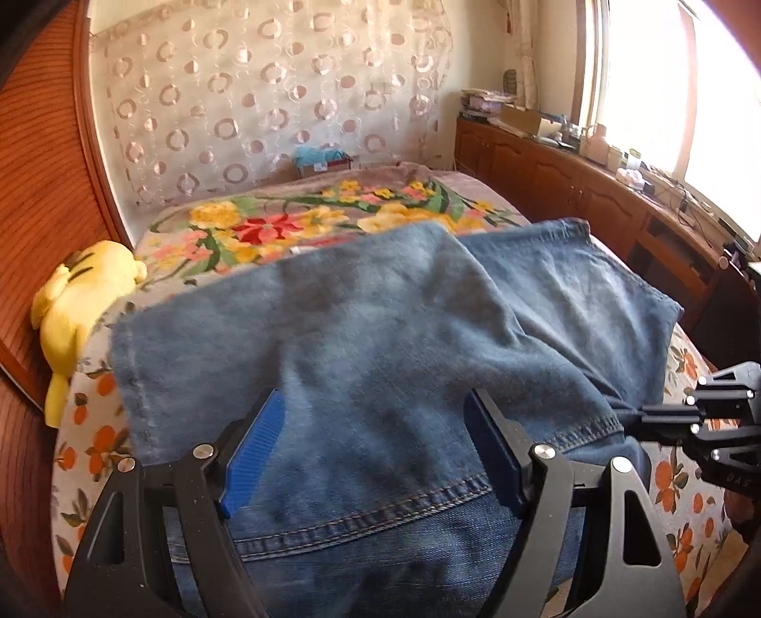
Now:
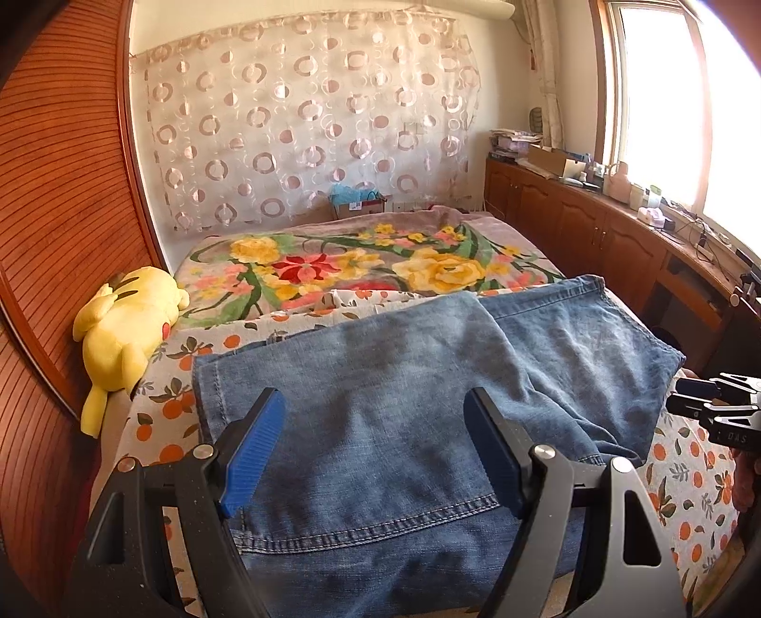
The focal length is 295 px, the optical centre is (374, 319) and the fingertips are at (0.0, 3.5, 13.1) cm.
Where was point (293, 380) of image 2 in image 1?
[215, 331]
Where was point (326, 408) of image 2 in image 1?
[255, 365]
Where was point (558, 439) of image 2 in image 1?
[562, 397]
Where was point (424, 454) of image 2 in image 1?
[384, 421]
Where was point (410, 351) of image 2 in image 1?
[361, 287]
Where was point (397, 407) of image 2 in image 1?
[345, 361]
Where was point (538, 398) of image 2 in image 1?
[531, 343]
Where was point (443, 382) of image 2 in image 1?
[407, 326]
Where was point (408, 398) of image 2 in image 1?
[361, 348]
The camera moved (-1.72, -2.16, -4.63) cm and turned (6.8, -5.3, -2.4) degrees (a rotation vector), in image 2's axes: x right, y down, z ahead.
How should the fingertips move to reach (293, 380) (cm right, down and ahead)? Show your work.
Same point in image 1: (215, 331)
Lens distortion: too large to triangulate
Depth by eye ≈ 19.5 cm
Right of the camera ≈ -5.6 cm
Down from the camera ≈ 4.2 cm
Offset = (right, down, depth) - fingertips = (-5.6, 4.2, 19.5) - (0.0, 3.5, 13.1) = (-5.6, 0.7, 6.4) cm
Is that point where the fingertips would close? no
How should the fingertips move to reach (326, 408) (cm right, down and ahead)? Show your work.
Same point in image 1: (255, 365)
Lens distortion: too large to triangulate
Depth by eye ≈ 18.2 cm
Right of the camera ≈ -3.1 cm
Down from the camera ≈ 5.7 cm
Offset = (right, down, depth) - fingertips = (-3.1, 5.7, 18.2) - (0.0, 3.5, 13.1) = (-3.1, 2.2, 5.1) cm
Is that point where the fingertips would close? no
